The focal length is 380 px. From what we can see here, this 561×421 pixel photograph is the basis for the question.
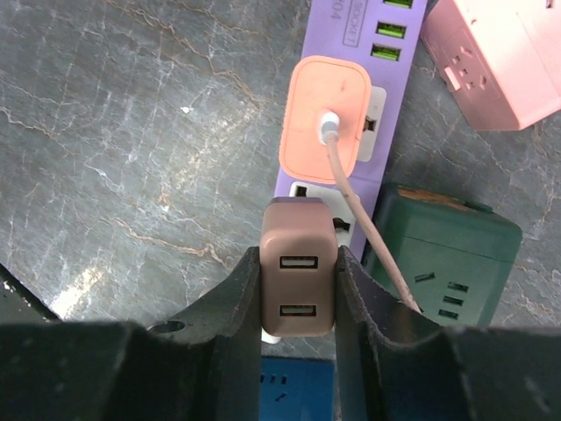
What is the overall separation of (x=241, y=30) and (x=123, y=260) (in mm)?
152

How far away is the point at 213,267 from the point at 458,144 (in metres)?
0.155

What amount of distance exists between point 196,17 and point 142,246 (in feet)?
0.438

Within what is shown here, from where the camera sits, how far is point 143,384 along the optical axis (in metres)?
0.043

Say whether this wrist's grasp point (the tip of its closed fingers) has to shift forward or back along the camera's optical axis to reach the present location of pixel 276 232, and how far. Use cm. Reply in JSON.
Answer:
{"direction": "back", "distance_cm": 2.7}

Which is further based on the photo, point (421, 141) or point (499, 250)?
point (421, 141)

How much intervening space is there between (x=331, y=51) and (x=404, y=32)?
0.107ft

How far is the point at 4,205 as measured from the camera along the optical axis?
0.245 m

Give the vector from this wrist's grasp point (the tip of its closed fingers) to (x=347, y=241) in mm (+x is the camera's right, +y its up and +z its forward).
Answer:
(25, 2, 35)

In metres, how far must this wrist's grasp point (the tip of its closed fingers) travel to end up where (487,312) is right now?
0.083

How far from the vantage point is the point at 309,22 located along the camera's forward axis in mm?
166

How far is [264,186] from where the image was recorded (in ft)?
0.707

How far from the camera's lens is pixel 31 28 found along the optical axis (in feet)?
0.719

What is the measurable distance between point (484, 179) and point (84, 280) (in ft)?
0.807

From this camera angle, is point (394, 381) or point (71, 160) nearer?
point (394, 381)

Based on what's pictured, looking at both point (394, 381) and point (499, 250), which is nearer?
point (394, 381)

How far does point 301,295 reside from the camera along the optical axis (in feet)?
0.412

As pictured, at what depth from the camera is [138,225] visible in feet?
0.765

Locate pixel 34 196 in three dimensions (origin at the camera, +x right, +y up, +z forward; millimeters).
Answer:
(-150, 8, 240)

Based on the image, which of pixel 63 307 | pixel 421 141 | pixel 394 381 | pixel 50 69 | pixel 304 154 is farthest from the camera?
pixel 63 307

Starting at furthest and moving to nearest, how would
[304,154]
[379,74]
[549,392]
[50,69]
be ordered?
[50,69]
[379,74]
[304,154]
[549,392]

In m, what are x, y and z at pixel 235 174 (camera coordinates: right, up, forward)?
(-0.025, 0.021, 0.217)

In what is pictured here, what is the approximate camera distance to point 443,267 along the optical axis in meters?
0.151

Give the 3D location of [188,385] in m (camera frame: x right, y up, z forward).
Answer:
(-0.013, -0.025, 0.054)

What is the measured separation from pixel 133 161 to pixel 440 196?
0.171 m

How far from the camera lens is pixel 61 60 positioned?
22.0 centimetres

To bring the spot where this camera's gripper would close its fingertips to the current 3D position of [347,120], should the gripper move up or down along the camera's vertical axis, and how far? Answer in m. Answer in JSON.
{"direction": "up", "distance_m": 0.048}
